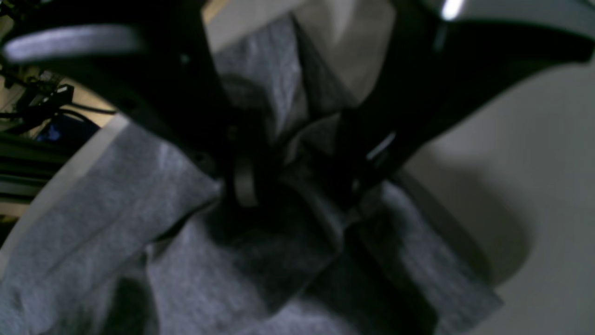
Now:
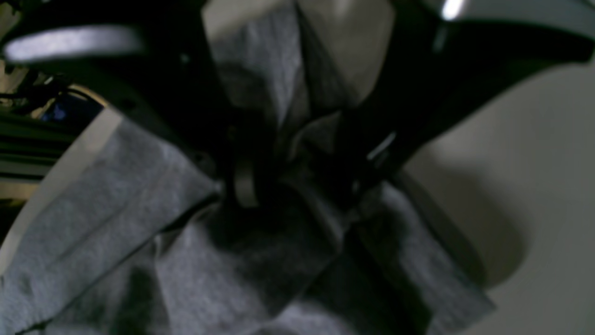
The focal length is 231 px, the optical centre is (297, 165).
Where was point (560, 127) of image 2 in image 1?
[534, 157]
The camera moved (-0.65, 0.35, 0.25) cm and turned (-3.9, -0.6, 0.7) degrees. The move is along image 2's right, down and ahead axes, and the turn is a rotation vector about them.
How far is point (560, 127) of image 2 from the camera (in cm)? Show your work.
In image 1: (534, 157)
Lens distortion: too large to triangulate
Estimated depth ≈ 8.6 cm
